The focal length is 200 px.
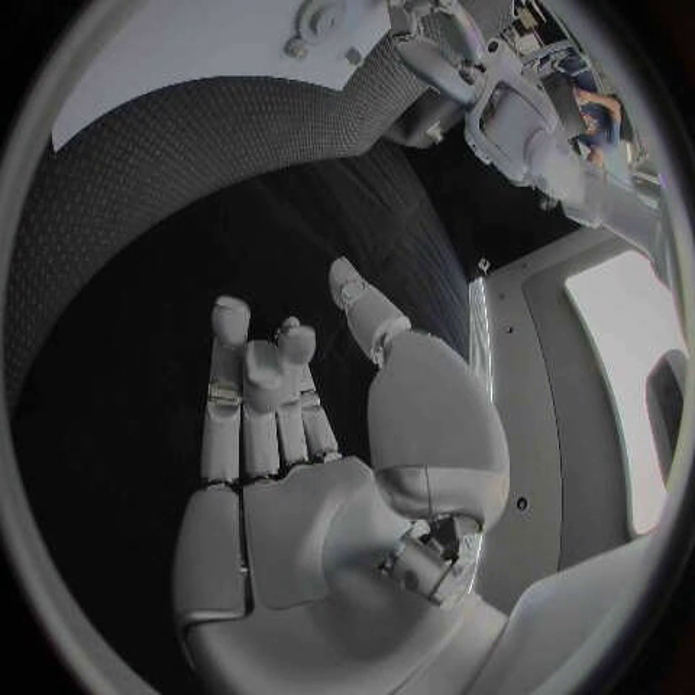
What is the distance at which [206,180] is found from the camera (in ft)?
0.676

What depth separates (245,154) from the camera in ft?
0.755
